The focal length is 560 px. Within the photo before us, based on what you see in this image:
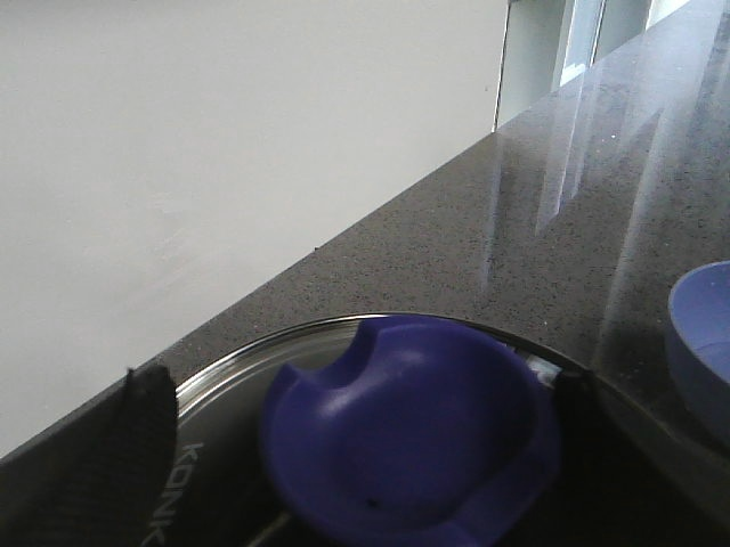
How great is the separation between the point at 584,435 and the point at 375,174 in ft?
1.525

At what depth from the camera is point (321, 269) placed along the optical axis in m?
0.486

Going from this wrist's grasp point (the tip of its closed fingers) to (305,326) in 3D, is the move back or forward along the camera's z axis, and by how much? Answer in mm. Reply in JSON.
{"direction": "forward", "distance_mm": 99}

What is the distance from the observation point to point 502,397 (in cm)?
11.8

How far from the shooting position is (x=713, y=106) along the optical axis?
2.588ft

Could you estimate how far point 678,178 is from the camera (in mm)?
616

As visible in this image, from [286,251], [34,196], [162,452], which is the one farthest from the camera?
[286,251]

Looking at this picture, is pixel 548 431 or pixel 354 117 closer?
pixel 548 431

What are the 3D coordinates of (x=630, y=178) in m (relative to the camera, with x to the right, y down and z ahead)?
(0.289, -0.079, 0.619)

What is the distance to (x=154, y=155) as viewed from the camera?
0.351 meters

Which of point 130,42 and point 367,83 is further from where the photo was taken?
point 367,83

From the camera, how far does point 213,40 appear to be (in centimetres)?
35.9

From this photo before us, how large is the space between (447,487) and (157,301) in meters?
0.325

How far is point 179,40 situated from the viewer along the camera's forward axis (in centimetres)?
34.1

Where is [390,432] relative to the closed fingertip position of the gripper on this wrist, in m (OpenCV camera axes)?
(0.006, 0.005, 0.001)

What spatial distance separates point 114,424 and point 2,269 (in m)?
0.267

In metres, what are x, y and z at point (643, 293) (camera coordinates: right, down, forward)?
(0.222, 0.034, 0.453)

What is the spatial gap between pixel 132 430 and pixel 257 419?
96 mm

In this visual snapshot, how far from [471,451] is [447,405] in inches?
0.45

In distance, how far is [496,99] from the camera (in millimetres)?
714

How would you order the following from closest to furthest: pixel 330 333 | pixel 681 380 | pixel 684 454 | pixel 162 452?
pixel 684 454
pixel 162 452
pixel 330 333
pixel 681 380

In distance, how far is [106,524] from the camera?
3.40 inches

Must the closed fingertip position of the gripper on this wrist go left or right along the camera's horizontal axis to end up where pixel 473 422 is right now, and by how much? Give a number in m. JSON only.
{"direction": "right", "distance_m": 0.023}

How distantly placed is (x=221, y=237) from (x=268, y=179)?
0.191 ft

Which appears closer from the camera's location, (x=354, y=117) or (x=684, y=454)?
(x=684, y=454)

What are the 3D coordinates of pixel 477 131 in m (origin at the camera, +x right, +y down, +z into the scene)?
(0.139, -0.148, 0.700)

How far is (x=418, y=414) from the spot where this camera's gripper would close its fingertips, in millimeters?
12
